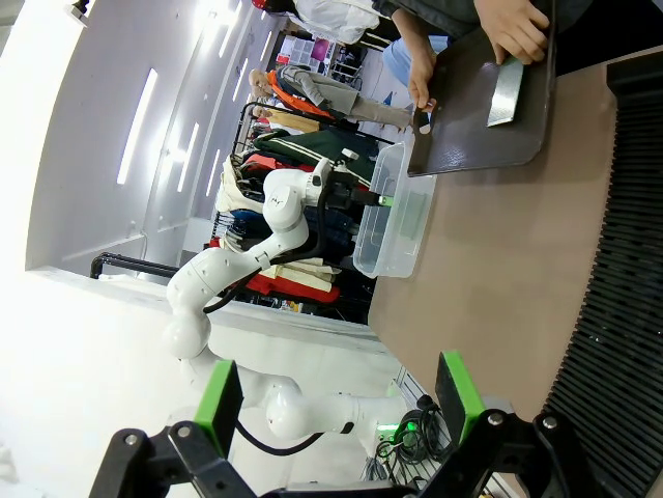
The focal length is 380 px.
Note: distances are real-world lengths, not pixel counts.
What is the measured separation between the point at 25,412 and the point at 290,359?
989mm

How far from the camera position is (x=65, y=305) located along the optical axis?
0.947 meters

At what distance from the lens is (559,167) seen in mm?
421

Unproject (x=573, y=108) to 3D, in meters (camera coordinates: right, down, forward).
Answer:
(0.328, -0.202, 0.398)

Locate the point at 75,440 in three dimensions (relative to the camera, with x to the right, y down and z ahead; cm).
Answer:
(-83.4, 59.7, 95.9)

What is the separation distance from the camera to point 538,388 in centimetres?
39.3

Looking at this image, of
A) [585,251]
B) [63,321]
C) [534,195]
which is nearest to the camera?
[585,251]

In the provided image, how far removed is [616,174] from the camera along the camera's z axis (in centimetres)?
32.1

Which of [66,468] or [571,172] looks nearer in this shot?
[571,172]

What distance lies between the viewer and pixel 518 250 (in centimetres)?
49.1

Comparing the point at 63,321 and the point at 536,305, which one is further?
the point at 63,321

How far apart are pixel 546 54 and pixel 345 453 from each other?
1.105 meters

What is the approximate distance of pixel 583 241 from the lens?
1.201ft

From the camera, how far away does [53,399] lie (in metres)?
0.948

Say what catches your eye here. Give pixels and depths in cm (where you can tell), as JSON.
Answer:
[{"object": "box", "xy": [398, 224], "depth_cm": 80.0}, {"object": "tray", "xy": [477, 115]}, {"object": "rack", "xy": [622, 311]}]

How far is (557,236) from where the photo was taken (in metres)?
0.412

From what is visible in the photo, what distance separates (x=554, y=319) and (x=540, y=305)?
0.108ft

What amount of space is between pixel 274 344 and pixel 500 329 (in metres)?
0.664
